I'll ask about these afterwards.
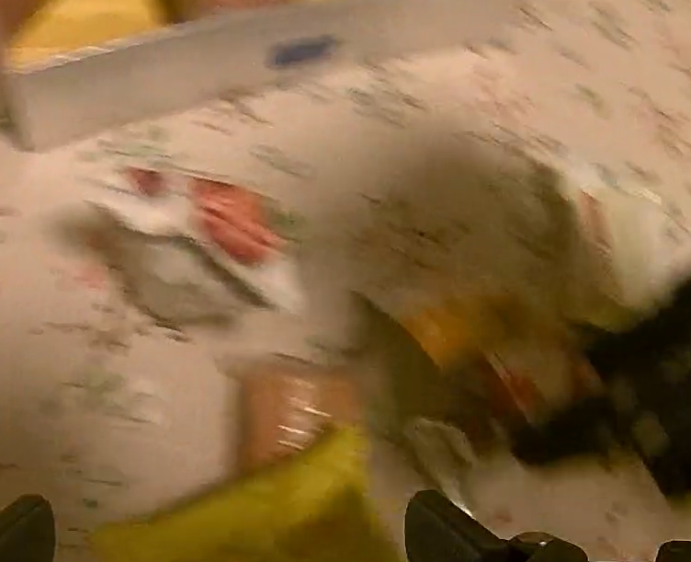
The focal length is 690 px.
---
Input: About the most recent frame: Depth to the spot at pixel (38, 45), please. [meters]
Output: 0.234 meters
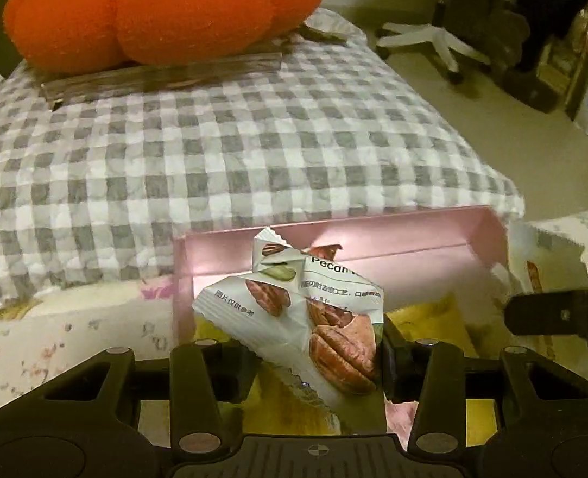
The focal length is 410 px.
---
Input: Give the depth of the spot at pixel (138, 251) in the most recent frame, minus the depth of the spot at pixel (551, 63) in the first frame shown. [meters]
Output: -0.081 meters
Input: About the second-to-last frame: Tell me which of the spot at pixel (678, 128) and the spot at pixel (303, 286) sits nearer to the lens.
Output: the spot at pixel (303, 286)
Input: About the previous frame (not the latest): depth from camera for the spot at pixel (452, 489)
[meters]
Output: 0.227 meters
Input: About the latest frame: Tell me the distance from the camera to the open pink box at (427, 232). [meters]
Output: 0.323 meters
